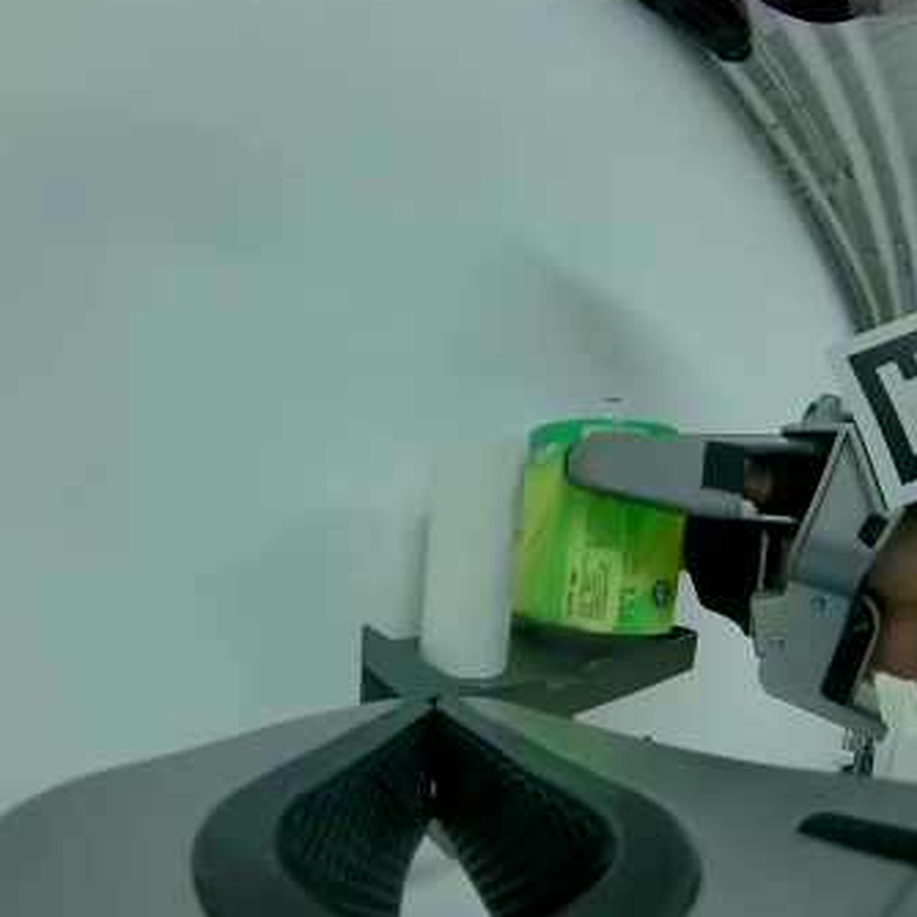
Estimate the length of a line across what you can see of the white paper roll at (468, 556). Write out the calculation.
Real span ≈ 3.4 cm
Edge pixels: (429, 554), (511, 560)
Apparent span = √((511 - 429)² + (560 - 554)²) = 82 px
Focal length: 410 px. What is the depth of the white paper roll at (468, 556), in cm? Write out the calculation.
Depth = focal length · real span / apparent span = 410 · 3.4 / 82 = 17.0 cm
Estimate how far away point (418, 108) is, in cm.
24.0
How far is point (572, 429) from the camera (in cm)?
19.7
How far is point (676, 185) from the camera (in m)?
0.456
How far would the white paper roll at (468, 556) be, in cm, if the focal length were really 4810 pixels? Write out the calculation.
Depth = focal length · real span / apparent span = 4810 · 3.4 / 82 = 199.4 cm
